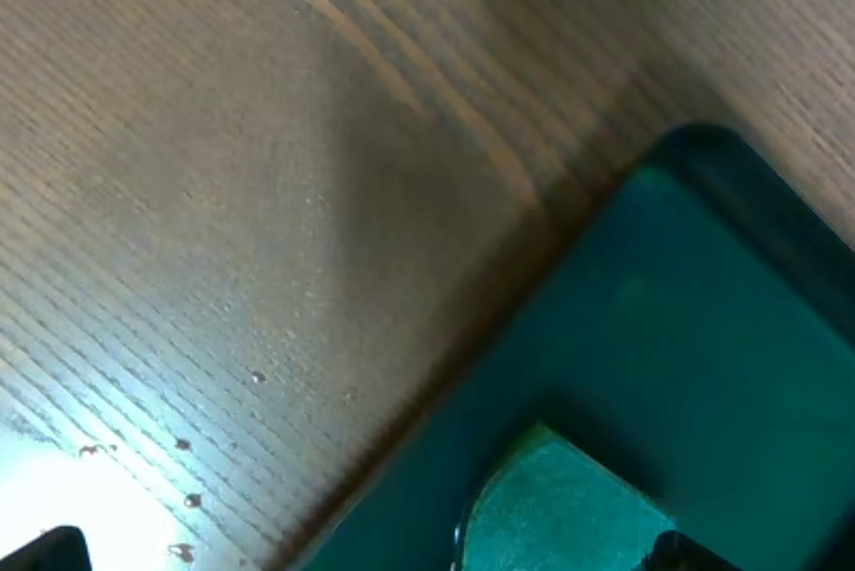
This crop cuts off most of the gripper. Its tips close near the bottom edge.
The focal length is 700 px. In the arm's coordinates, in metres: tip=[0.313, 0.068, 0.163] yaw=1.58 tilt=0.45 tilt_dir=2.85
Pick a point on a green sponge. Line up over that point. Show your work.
Green sponge: pixel (565, 527)
Going straight down, the gripper lands at: (301, 398)
Gap right in the image ~ 0.095 m
Gap up in the image ~ -0.044 m
Image right, in the arm's axes = (cos(yaw), sin(yaw)) = (cos(1.58), sin(1.58)) = (-0.009, 1.000)
Image up, in the arm's axes = (-sin(yaw), cos(yaw)) = (-1.000, -0.009)
Move = gap right * image right + gap up * image up = 0.095 * (-0.009, 1.000) + (-0.044) * (-1.000, -0.009) = (0.043, 0.095) m
Goal = tip + move = (0.313, 0.068) + (0.043, 0.095) = (0.356, 0.163) m
Distance to move = sqrt(0.043**2 + 0.095**2) = 0.104 m
Lined up before moving (within 0.02 m)? 0.104 >= 0.02, so no
